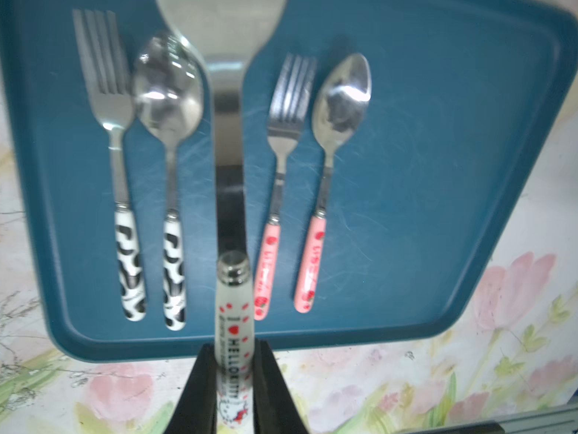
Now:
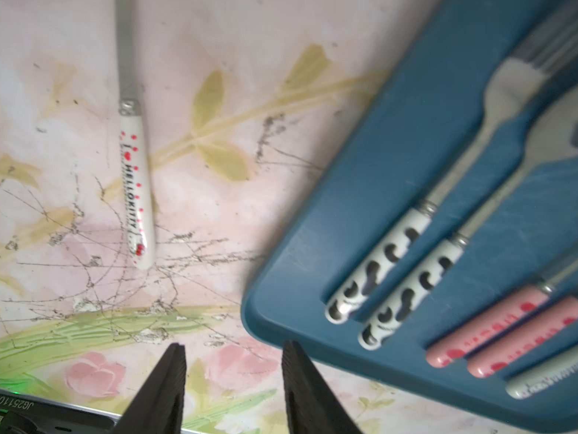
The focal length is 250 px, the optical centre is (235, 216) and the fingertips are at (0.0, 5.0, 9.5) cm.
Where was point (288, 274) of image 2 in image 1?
[79, 296]
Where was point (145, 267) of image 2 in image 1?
out of view
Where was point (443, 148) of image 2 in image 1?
[106, 162]
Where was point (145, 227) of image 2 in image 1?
out of view
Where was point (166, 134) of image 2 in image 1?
out of view
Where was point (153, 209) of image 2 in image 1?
out of view
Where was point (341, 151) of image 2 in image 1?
[29, 197]
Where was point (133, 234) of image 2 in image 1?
out of view
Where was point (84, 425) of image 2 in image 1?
out of view
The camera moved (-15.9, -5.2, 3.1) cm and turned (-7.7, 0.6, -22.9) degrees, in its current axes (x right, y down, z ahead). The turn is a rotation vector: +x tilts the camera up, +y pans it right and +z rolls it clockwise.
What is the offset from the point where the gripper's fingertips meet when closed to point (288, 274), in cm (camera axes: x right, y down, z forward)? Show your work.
In image 1: (79, 296)
Lens distortion: small
Corrected for the turn = (79, 296) rotated by (7.7, -0.6, 22.9) degrees = (66, 196)
Shift in x = 66 − 288 = -222 px
Pixels from centre = 66 − 235 = -169 px
Depth = (focal length × move right − pixels from centre × move ahead) / shift = (250 × (-15.9) − (-169) × 3.1) / (-222) = (-3975 − (-523.9)) / (-222) = -3451.1 / (-222) = 15.5 cm
Right of the camera ≈ 3.3 cm
Down from the camera ≈ 3.3 cm
Offset = (right, down, depth) − fingertips = (3.3, 3.3, 15.5) − (0.0, 5.0, 9.5) = (3.3, -1.7, 6.0) cm
Between the fingers? no
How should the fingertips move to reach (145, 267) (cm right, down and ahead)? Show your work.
In image 1: out of view, so can't triangulate
Depth by eye ≈ 14.6 cm
Right of the camera ≈ -5.2 cm
Down from the camera ≈ 2.8 cm
Offset = (right, down, depth) − fingertips = (-5.2, 2.8, 14.6) − (0.0, 5.0, 9.5) = (-5.2, -2.2, 5.1) cm
Between the fingers? no
